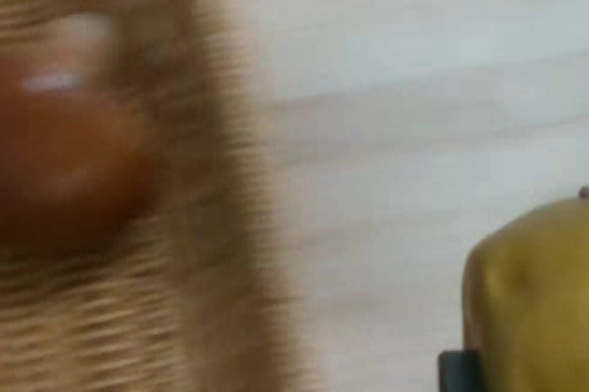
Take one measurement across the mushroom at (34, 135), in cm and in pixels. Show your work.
Real size ≈ 6.5 cm
Edge pixels: (3, 50), (76, 251)
Apparent size = √((76 − 3)² + (251 − 50)²) = 214 px
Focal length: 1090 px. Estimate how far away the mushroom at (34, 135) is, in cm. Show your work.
Depth = focal length × real size / apparent size = 1090 × 6.5 / 214 = 33.1 cm
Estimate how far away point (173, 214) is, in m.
0.350
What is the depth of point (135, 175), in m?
0.336
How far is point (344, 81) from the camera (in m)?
0.381
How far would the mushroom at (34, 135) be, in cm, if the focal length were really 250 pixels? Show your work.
Depth = focal length × real size / apparent size = 250 × 6.5 / 214 = 7.6 cm
